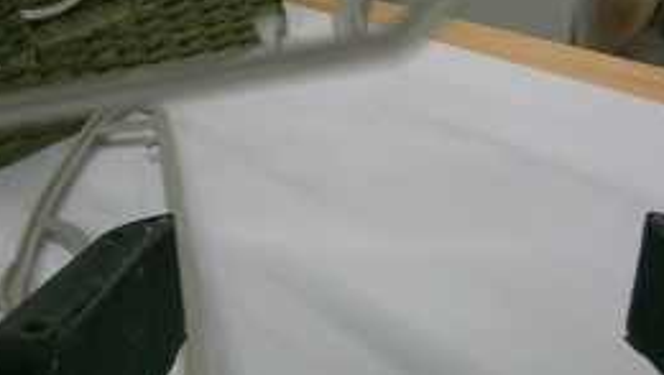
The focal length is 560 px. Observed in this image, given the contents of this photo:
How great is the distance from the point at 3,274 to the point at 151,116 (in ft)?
0.604

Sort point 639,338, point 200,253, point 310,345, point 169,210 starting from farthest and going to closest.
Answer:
point 169,210 > point 200,253 > point 310,345 > point 639,338

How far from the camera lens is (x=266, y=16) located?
52.7 centimetres

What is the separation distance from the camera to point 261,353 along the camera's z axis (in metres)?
0.267

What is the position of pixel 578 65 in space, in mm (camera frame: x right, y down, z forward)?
(215, -107, 478)

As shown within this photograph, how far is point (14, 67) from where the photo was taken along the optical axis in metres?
0.410

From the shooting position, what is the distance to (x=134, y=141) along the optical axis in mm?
438

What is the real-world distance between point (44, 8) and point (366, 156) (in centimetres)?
25.8

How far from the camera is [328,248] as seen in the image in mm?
318

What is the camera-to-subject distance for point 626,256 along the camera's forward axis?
28.4 cm

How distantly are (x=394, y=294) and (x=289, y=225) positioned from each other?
8.4cm

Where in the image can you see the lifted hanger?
(200,80)

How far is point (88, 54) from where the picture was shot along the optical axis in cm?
44.3

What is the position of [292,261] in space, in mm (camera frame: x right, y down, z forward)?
(-22, 42, 313)

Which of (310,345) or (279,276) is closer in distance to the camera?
(310,345)

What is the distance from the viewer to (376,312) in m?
0.278

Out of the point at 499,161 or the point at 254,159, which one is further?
the point at 254,159

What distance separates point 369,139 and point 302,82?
0.110 meters
